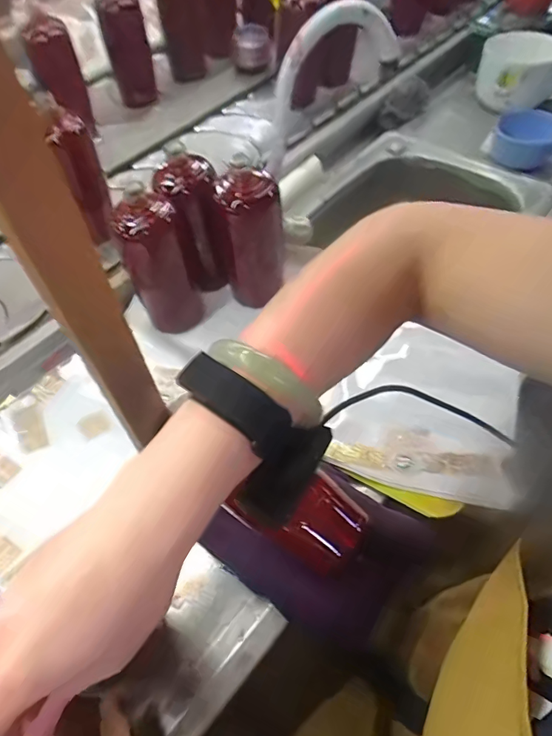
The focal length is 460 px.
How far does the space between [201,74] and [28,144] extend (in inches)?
38.56

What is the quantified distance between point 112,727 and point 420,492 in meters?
0.358

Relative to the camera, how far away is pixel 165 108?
43.20 inches

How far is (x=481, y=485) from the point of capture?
0.487 meters

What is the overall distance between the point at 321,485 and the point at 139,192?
14.96 inches

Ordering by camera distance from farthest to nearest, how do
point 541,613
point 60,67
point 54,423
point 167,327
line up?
point 60,67
point 167,327
point 54,423
point 541,613

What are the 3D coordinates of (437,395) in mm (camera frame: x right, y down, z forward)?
(200, 39, 574)

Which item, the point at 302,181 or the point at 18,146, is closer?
the point at 18,146

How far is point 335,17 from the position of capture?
608 millimetres

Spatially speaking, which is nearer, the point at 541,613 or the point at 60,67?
the point at 541,613

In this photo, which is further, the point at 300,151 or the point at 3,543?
the point at 300,151

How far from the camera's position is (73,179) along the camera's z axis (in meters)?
0.684

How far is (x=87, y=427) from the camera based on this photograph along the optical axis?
0.547 meters

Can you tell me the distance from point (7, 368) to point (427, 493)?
54.8 centimetres

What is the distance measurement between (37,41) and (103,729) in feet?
3.228

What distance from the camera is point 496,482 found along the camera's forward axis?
0.491m

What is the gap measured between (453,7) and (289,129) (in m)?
0.759

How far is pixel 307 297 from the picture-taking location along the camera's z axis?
10.19 inches

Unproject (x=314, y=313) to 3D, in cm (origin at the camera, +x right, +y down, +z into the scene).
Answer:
(2.1, -2.8, 26.1)

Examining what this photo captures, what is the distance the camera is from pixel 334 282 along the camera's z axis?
25.3 cm

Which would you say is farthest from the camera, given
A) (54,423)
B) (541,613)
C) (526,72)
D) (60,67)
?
(526,72)

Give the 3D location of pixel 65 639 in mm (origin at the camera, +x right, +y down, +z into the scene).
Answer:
(-93, 120, 184)

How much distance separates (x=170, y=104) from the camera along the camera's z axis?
1106mm
